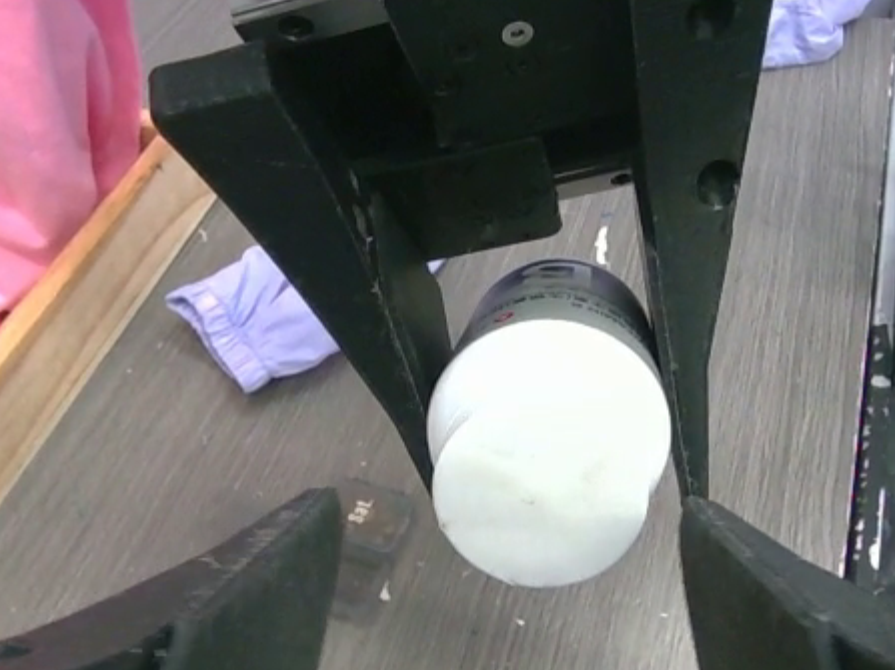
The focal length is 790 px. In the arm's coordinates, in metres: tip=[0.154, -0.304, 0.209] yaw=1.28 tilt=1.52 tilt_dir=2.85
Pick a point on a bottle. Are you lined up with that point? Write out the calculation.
Bottle: at (547, 429)
Going straight down, the gripper lands at: (507, 510)
Offset right in the picture ≈ 0.009 m
Offset up in the picture ≈ 0.005 m
Picture right, in the arm's axes = (cos(yaw), sin(yaw)) = (cos(1.28), sin(1.28)) = (0.287, 0.958)
Picture up, in the arm's axes = (-sin(yaw), cos(yaw)) = (-0.958, 0.287)
Move = offset right × picture right + offset up × picture up = 0.009 × (0.287, 0.958) + 0.005 × (-0.958, 0.287) = (-0.002, 0.010) m
Target = tip + move = (0.154, -0.304) + (-0.002, 0.010) = (0.152, -0.294) m
Length of the move = √((-0.002)² + 0.010²) = 0.010 m
Lined up (within 0.02 m)? 0.010 < 0.02, so yes
